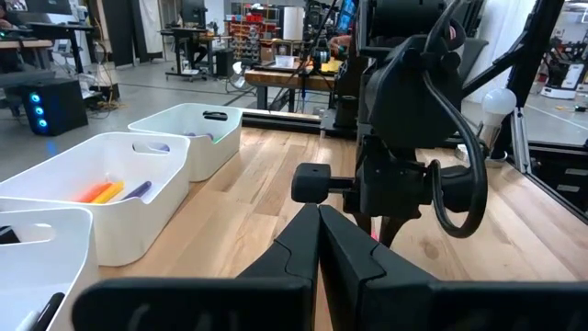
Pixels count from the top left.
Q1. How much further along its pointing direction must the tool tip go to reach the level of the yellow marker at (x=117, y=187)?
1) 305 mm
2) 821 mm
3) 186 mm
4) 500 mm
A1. 1

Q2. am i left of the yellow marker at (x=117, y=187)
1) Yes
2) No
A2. 2

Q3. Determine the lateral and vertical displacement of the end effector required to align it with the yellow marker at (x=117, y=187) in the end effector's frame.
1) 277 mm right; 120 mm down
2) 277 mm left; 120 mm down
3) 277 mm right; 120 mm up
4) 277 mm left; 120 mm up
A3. 2

